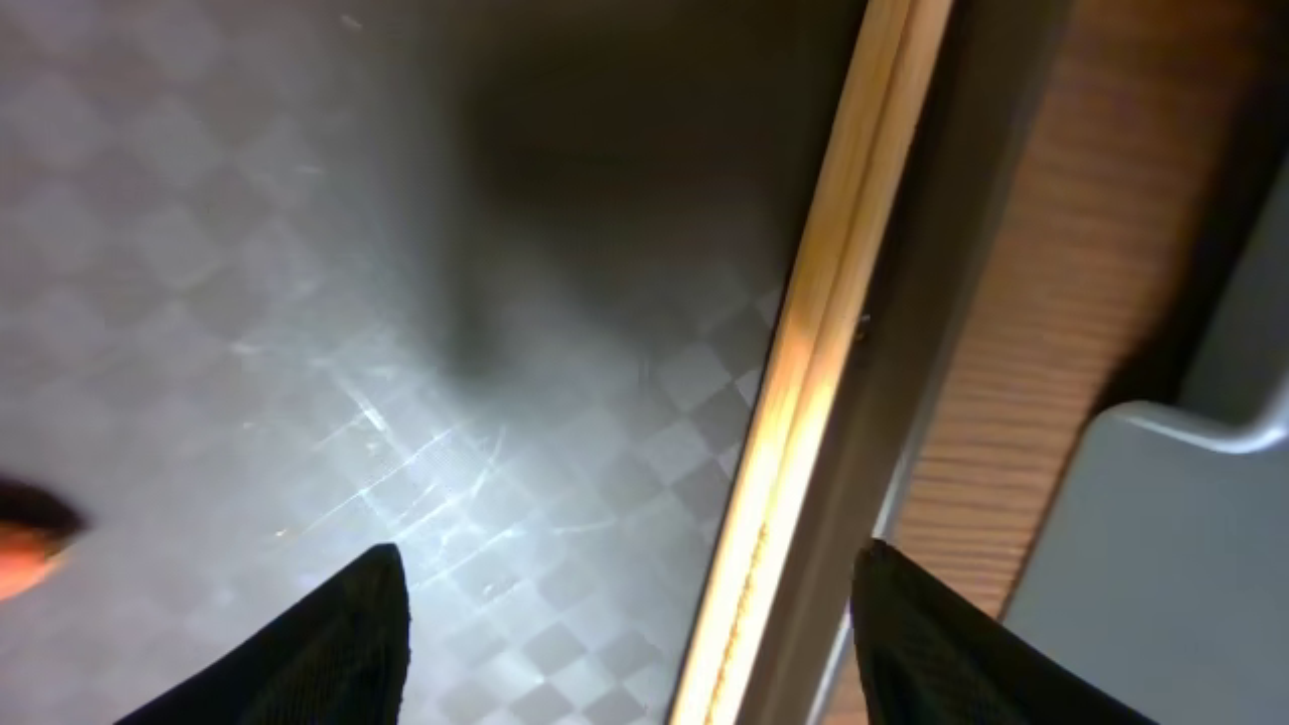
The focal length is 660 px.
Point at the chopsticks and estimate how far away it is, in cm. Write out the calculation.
Location: (818, 363)
Opposite edges: (771, 351), (843, 371)
Size in pixels = sqrt((843 - 771)^2 + (371 - 351)^2) = 75 px
Physical size: about 1.5 cm
Depth = focal length * physical size / size in pixels = 660 * 1.5 / 75 = 13.2 cm
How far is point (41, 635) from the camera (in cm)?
13.2
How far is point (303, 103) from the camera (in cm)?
10.9
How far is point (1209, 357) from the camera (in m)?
0.140
